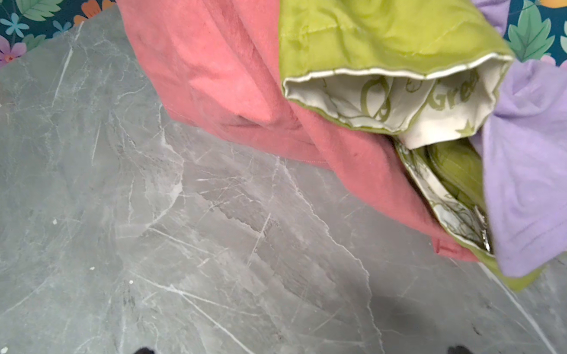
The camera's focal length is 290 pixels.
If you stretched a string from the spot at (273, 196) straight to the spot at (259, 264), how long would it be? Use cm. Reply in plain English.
The spot at (259, 264) lies at a distance from the spot at (273, 196) of about 6.6 centimetres.
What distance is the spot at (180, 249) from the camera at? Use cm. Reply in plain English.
The camera depth at the spot at (180, 249) is 26.0 centimetres.
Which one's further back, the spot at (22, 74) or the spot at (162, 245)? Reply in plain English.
Comparing the spot at (22, 74) with the spot at (162, 245), the object at greater depth is the spot at (22, 74).
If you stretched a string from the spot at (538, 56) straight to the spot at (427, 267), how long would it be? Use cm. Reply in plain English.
Straight-line distance, the spot at (538, 56) to the spot at (427, 267): 29.6 centimetres.
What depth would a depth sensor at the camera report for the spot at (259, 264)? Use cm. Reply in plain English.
The camera is separated from the spot at (259, 264) by 24.6 centimetres.
